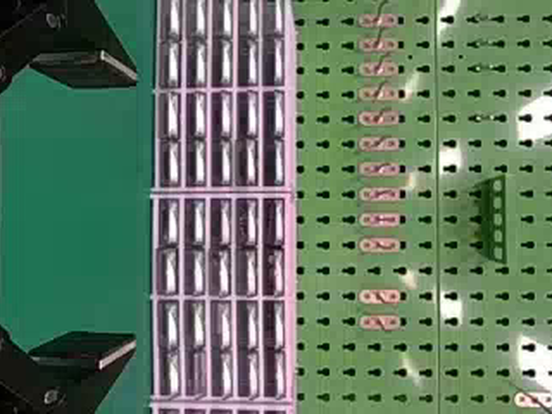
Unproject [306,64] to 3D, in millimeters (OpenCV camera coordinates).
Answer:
(62, -286, 746)

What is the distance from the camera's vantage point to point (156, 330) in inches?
23.89

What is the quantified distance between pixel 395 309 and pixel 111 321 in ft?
1.612

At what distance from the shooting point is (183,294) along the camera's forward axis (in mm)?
601

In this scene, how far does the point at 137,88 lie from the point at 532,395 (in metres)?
0.881

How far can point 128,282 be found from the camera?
21.67 inches

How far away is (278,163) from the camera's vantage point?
1.939ft

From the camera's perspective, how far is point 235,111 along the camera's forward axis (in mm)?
603

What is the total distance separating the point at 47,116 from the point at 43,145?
0.102 feet

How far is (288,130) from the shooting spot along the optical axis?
2.004ft

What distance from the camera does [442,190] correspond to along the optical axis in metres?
0.701

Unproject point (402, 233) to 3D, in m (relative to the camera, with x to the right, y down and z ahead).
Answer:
(0.248, 0.052, 0.708)

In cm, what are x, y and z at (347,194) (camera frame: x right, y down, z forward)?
(14.4, -2.6, 73.6)

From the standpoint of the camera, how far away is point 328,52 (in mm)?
740

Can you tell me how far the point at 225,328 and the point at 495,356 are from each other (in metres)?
0.516

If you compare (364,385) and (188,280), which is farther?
(364,385)

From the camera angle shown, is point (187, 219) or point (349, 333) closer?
point (187, 219)

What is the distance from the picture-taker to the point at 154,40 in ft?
2.048

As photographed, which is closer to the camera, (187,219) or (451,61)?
(187,219)

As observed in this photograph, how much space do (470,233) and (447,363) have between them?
0.254 metres

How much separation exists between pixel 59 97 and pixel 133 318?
1.036ft
